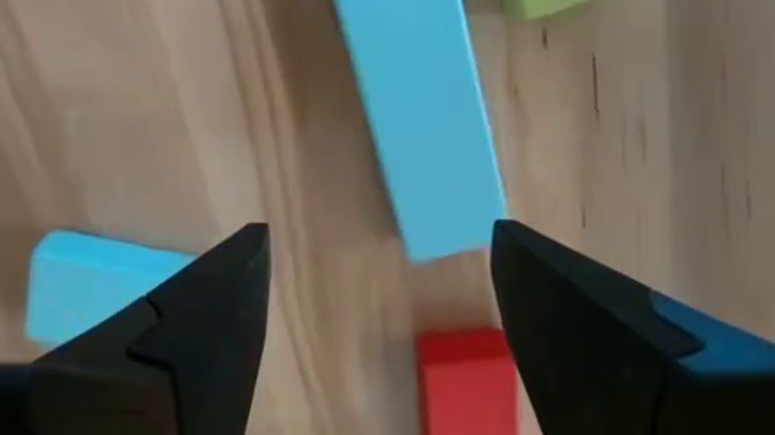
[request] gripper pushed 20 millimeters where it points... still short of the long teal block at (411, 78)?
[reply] Yes.
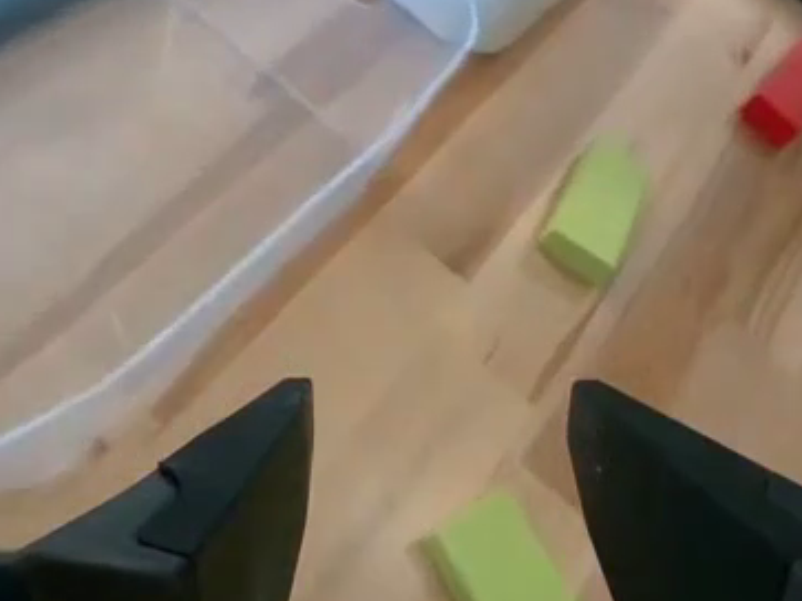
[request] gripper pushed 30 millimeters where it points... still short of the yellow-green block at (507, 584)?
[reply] Yes.
